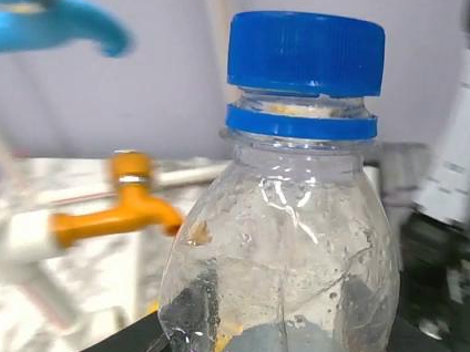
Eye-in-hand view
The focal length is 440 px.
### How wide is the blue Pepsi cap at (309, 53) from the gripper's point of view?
about 12 millimetres

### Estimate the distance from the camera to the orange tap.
about 336 millimetres

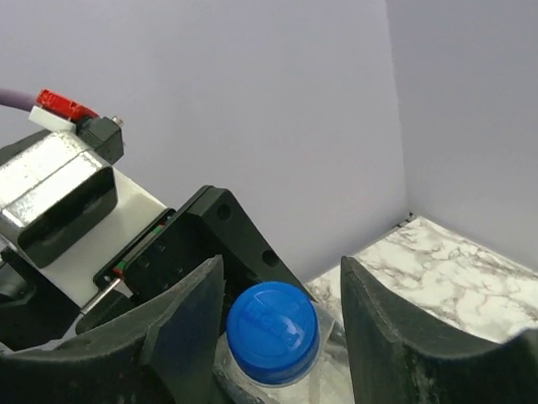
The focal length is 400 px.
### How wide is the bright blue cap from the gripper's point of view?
about 28 millimetres

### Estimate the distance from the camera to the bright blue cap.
about 121 millimetres

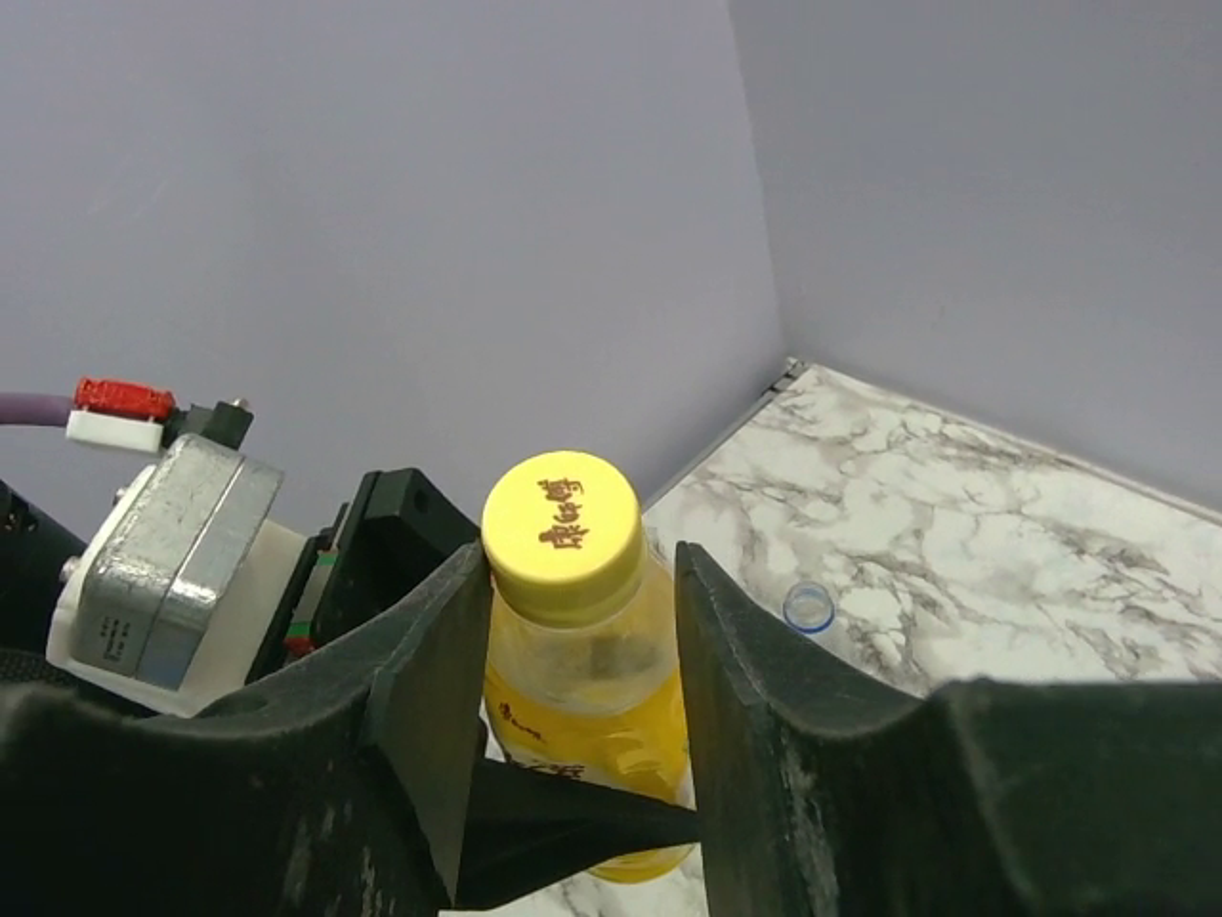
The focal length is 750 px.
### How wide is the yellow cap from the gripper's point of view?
about 29 millimetres

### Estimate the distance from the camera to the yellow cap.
about 137 millimetres

